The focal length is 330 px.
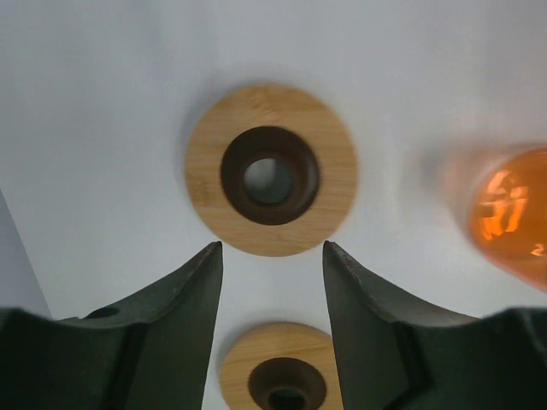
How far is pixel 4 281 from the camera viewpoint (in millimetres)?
282

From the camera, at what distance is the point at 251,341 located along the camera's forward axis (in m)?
0.275

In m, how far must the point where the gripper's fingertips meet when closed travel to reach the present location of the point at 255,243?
0.098

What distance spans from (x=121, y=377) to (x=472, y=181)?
0.236 m

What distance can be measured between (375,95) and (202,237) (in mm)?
160

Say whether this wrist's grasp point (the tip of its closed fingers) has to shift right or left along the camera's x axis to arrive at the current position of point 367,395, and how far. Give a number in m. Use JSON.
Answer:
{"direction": "right", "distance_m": 0.024}

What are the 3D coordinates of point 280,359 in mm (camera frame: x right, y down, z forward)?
(4, 126, 276)

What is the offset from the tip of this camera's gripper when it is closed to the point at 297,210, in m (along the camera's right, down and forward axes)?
(0.017, -0.016, 0.081)

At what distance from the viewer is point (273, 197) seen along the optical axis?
0.783 feet

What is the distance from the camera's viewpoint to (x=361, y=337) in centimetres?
8.5

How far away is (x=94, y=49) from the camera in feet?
0.720

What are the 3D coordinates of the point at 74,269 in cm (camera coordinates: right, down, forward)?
(-16.9, 5.2, 27.8)

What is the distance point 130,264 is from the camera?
27.1 centimetres

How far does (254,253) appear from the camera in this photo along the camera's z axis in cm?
24.9

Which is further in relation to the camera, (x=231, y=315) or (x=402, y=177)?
(x=231, y=315)

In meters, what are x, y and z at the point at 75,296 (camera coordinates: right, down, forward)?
(-0.174, 0.077, 0.287)

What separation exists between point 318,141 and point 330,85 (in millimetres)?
36

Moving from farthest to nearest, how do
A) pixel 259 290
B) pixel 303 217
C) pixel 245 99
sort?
pixel 259 290, pixel 303 217, pixel 245 99

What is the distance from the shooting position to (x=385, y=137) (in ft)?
0.725

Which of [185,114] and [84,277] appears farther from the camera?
[84,277]

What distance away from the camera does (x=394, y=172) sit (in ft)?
0.748

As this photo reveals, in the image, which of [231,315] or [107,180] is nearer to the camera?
[107,180]

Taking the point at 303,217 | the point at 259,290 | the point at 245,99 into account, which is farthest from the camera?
the point at 259,290

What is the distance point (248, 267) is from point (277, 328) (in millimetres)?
57

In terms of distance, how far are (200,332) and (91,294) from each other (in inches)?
8.97

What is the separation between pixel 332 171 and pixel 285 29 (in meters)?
0.093

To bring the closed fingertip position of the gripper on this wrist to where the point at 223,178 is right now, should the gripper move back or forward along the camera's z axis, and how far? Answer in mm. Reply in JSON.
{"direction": "forward", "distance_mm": 81}
